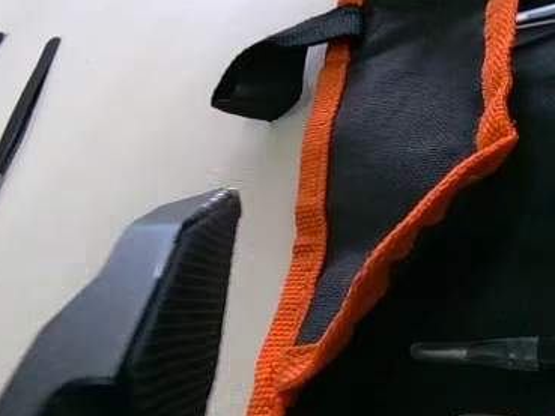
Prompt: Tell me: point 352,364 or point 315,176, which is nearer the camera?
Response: Point 352,364 is in front.

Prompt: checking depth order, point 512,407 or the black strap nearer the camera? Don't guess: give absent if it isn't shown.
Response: point 512,407

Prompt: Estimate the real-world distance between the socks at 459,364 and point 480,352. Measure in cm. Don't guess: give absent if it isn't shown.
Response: absent

